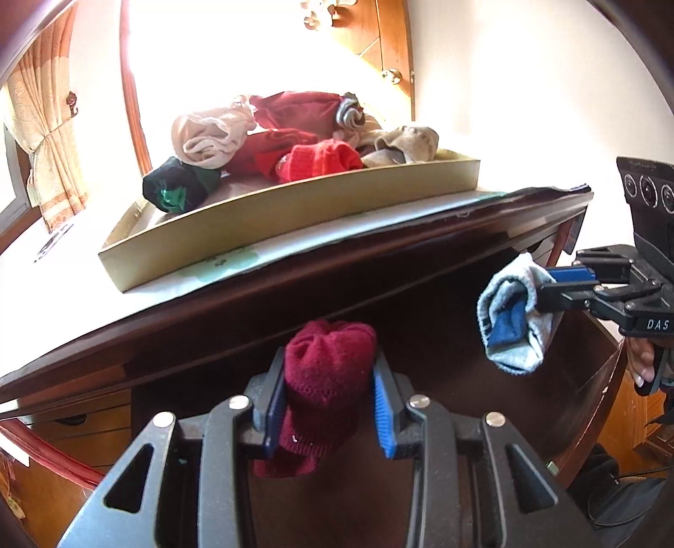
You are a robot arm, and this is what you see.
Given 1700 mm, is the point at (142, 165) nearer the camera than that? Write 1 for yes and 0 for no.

1

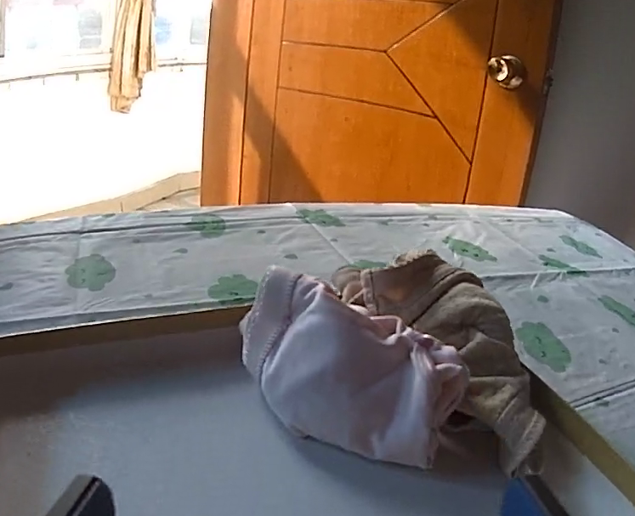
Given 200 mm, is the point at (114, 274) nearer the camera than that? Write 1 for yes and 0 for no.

0

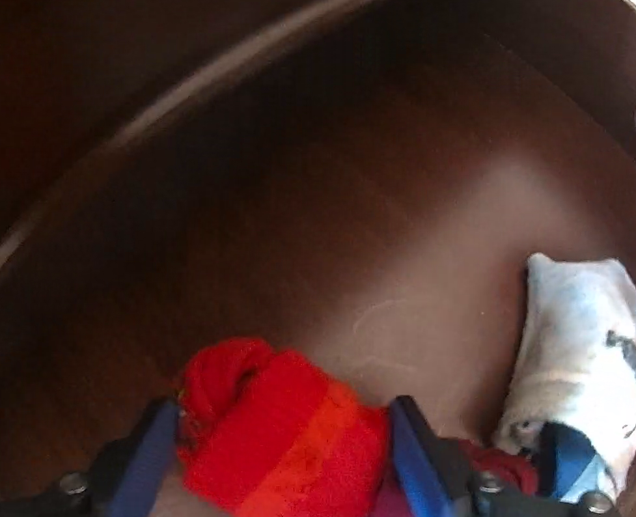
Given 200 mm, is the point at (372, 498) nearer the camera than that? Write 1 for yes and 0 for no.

1

